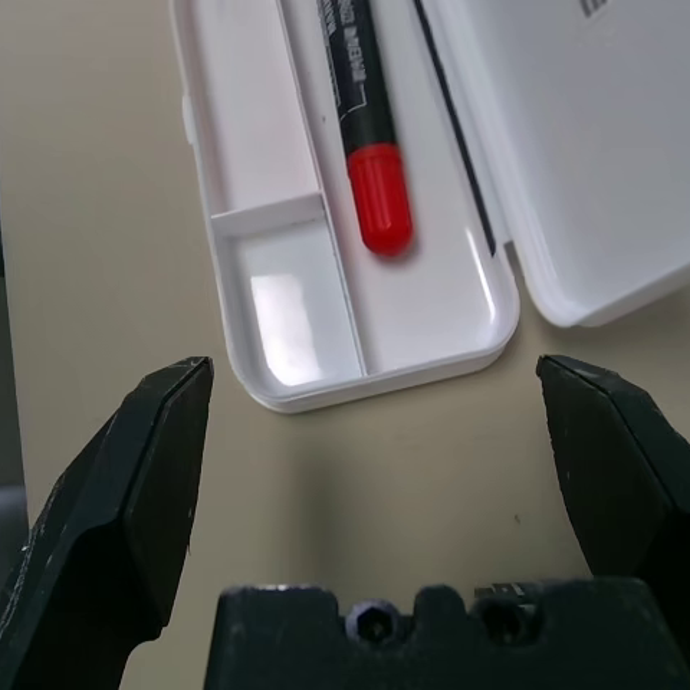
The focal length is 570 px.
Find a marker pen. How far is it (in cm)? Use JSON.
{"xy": [361, 99], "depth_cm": 17.8}
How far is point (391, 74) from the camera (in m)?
0.190
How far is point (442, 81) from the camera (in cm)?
18.7
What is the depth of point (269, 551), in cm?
16.2
